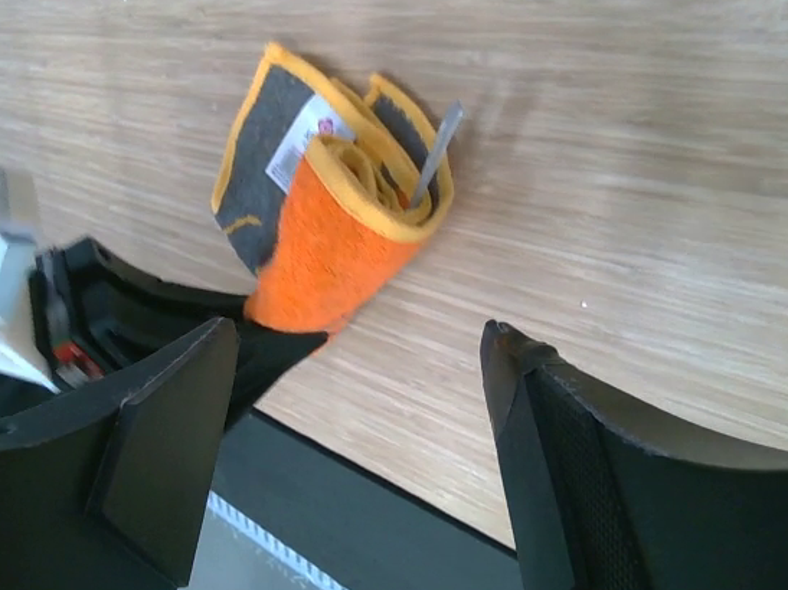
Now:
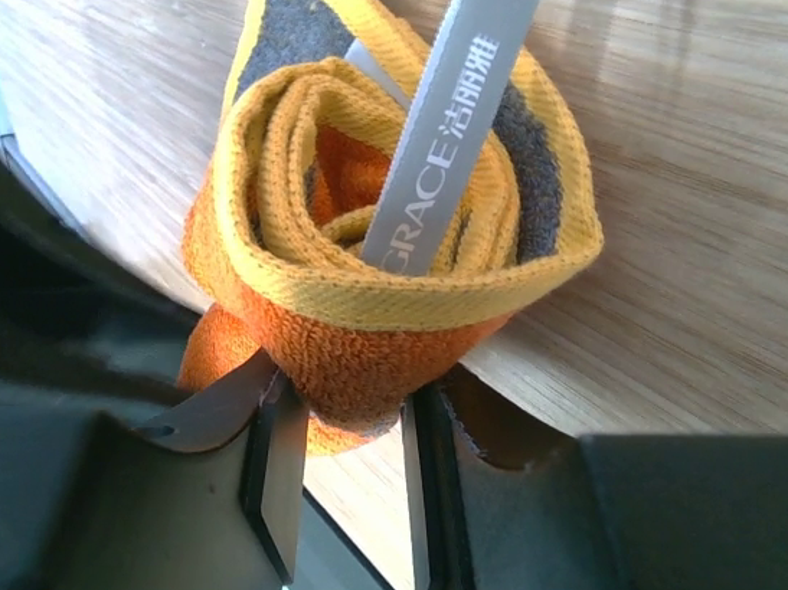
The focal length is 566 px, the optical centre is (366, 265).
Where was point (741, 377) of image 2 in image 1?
[561, 221]
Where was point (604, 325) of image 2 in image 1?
[502, 220]
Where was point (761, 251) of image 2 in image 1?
[554, 163]
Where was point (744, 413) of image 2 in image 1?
[566, 238]
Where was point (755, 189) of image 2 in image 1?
[545, 138]
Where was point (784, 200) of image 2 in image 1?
[556, 140]
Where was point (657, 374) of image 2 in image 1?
[530, 235]
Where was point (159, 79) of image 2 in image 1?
[192, 158]
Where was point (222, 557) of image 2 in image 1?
on the gripper
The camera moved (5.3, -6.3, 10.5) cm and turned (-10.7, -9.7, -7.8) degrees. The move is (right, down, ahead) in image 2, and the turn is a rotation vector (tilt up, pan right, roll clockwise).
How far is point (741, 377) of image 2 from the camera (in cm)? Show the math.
Match in image 1: (561, 221)
Lens distortion: small
Corrected for the turn = (561, 221) rotated by (10.7, 9.7, 7.8) degrees = (696, 141)
Shift in y = 141 - 377 = -236 px
Pixels from centre = 141 - 265 = -124 px
Depth = (focal length × move down - pixels from centre × move ahead) / shift = (566 × (-6.3) - (-124) × 10.5) / (-236) = (-3565.8 - (-1302)) / (-236) = -2263.8 / (-236) = 9.6 cm
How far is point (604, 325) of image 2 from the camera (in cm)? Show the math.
Match in image 1: (502, 220)
Lens distortion: small
Corrected for the turn = (502, 220) rotated by (10.7, 9.7, 7.8) degrees = (628, 133)
Shift in y = 133 - 325 = -192 px
Pixels from centre = 133 - 265 = -132 px
Depth = (focal length × move down - pixels from centre × move ahead) / shift = (566 × (-6.3) - (-132) × 10.5) / (-192) = (-3565.8 - (-1386)) / (-192) = -2179.8 / (-192) = 11.4 cm
